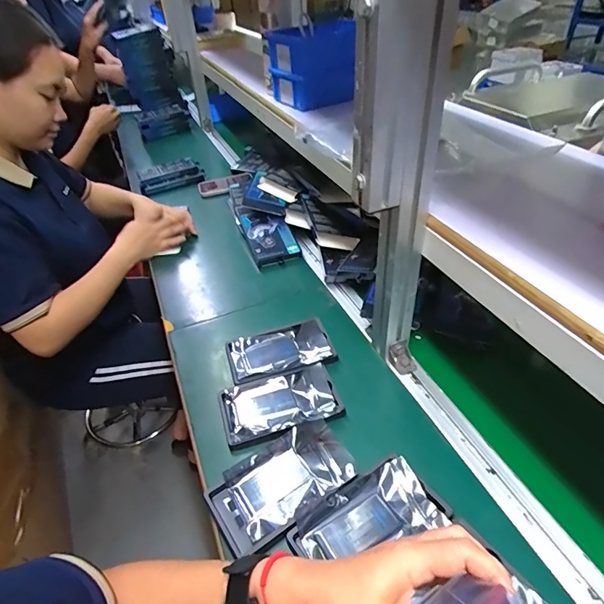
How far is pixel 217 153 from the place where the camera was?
4.809ft

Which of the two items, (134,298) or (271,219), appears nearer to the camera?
(271,219)

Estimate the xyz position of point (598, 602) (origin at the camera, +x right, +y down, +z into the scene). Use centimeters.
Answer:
(27.9, 28.3, 38.9)

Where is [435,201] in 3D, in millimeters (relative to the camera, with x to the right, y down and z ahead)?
(161, -121, 511)

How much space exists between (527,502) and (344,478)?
0.203 meters

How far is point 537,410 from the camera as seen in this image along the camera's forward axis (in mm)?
607

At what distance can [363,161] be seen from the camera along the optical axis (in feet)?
1.405

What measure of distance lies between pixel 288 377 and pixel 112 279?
0.425 metres

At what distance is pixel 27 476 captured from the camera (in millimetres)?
892

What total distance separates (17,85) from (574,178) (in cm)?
82.2

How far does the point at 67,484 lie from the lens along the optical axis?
1210mm

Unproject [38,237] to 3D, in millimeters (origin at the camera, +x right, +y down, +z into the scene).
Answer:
(-464, -114, 717)

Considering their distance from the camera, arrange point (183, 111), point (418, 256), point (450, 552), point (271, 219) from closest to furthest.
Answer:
point (450, 552) → point (418, 256) → point (271, 219) → point (183, 111)

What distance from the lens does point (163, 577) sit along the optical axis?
0.330 meters

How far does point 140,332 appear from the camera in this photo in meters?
0.993

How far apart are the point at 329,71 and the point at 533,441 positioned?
709 millimetres

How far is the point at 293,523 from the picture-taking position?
0.436 meters

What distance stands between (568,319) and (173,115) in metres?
1.392

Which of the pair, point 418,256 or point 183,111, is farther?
point 183,111

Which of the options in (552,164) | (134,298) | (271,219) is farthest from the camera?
(134,298)

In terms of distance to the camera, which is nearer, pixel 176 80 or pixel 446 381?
pixel 446 381

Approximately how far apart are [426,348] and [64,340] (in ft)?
2.129

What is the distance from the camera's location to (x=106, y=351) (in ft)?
3.106
